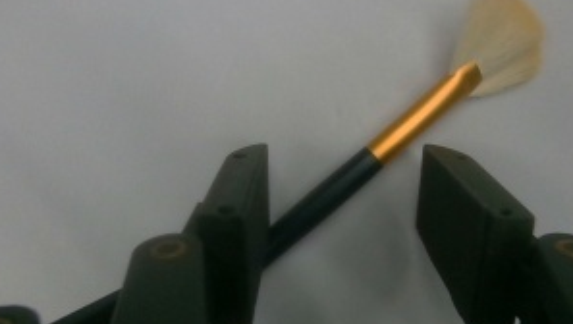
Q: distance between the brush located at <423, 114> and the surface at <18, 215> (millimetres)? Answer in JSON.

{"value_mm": 118}

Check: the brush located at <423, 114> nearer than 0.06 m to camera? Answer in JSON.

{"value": false}

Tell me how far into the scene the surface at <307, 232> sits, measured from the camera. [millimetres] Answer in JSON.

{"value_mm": 116}

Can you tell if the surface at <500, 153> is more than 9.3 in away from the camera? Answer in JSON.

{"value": false}

